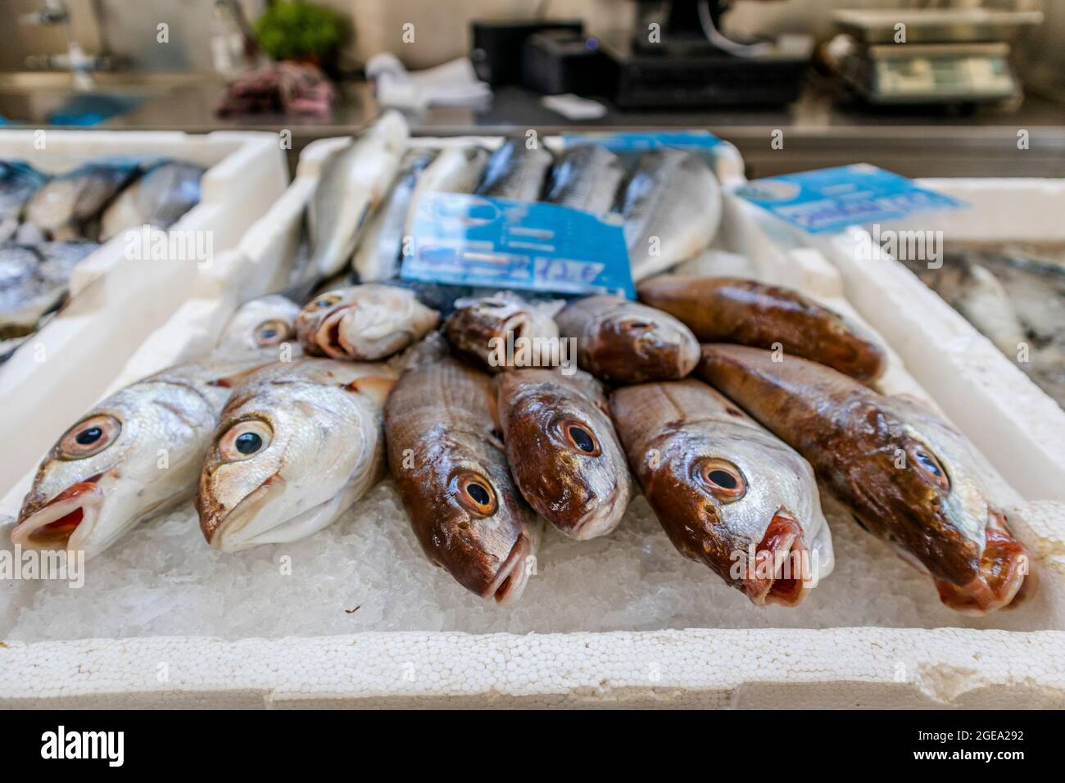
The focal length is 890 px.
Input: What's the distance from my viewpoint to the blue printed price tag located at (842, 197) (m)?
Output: The camera is 0.557 m from the blue printed price tag located at (842, 197).
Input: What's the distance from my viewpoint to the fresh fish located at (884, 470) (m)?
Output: The camera is 0.320 m from the fresh fish located at (884, 470).
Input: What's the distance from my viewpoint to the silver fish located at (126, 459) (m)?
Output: The camera is 0.323 m from the silver fish located at (126, 459).
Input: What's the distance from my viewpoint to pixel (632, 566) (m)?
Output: The camera is 0.336 m from pixel (632, 566).
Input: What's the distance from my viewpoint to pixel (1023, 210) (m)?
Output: The camera is 0.596 m from pixel (1023, 210).
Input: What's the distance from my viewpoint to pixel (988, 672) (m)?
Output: The camera is 0.281 m from pixel (988, 672).
